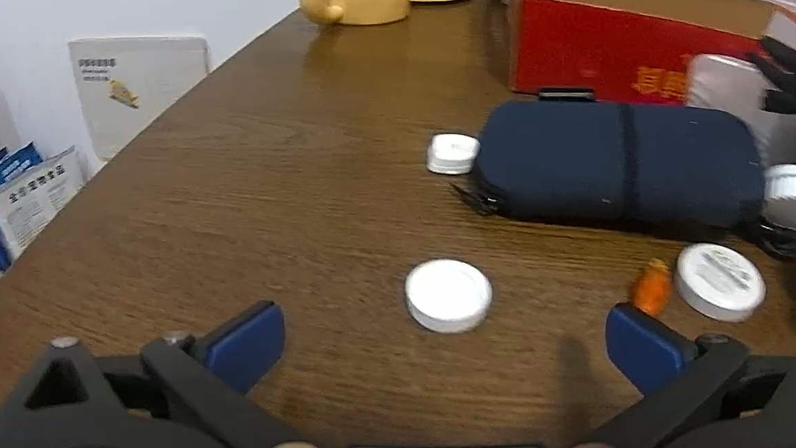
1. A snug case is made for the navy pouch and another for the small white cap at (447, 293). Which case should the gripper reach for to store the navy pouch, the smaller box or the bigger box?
The bigger box.
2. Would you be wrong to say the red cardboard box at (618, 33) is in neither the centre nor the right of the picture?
Yes.
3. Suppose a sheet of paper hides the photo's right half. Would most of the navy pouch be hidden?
Yes.
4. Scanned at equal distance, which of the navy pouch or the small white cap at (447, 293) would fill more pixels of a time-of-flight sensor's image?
The navy pouch.
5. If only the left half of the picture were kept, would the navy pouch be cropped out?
Yes.
